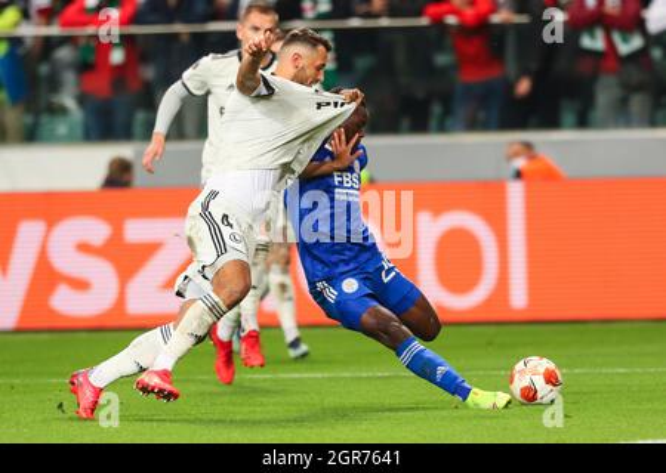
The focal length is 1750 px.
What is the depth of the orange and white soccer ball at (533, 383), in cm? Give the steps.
Endpoints: (509, 380), (562, 380)
Actual size ≈ 31.6 cm
Apparent size = 562 - 509 = 53 px
Depth = focal length × actual size / apparent size = 1750 × 31.6 / 53 = 1043.4 cm
